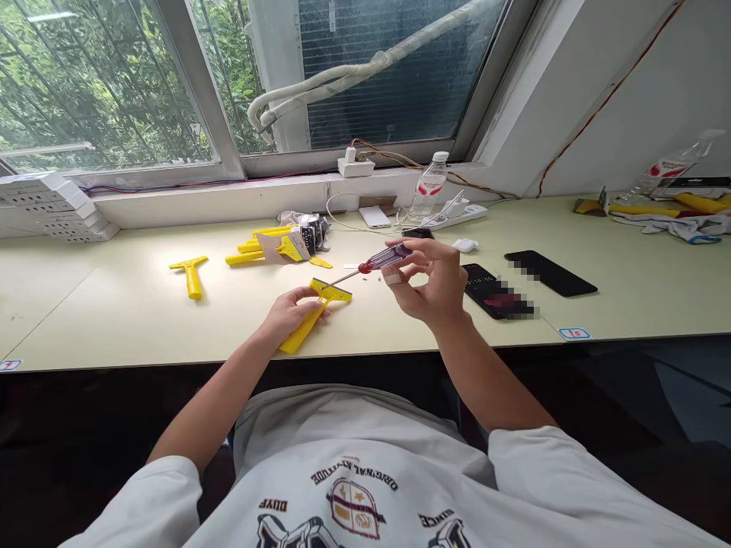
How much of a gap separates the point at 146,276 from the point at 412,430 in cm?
70.5

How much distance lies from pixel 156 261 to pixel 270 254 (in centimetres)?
33.6

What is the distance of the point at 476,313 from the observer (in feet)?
1.655

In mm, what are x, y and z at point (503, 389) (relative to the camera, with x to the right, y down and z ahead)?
(160, 186, 342)

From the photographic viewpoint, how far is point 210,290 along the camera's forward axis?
0.495 meters

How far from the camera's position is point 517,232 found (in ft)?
2.418

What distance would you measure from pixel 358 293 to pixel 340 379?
0.871 ft

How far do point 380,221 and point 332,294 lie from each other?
393mm

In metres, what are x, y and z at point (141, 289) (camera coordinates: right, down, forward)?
(-0.534, 0.050, 0.472)

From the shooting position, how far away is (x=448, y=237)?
2.339 ft

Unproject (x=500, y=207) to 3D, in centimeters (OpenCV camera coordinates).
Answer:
(39.5, -26.9, 86.8)

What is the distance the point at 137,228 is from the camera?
26.58 inches

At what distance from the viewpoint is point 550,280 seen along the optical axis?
2.002 feet

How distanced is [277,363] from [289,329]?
0.273 m

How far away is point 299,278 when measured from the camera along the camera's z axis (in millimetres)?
545

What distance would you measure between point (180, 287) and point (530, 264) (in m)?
0.805

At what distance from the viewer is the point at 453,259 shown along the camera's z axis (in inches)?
10.07

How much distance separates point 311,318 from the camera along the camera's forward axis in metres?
0.424
